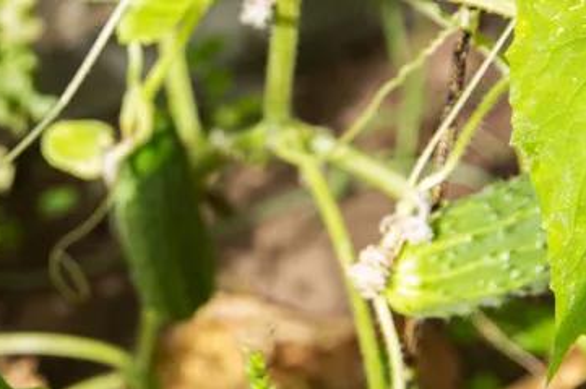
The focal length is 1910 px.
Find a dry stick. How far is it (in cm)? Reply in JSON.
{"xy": [453, 99], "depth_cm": 57.0}
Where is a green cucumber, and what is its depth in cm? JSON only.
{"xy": [163, 227], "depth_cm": 67.0}
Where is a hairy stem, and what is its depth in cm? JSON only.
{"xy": [346, 261], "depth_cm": 62.7}
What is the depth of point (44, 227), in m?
0.963
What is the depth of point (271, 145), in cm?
68.0
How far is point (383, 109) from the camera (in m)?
0.961
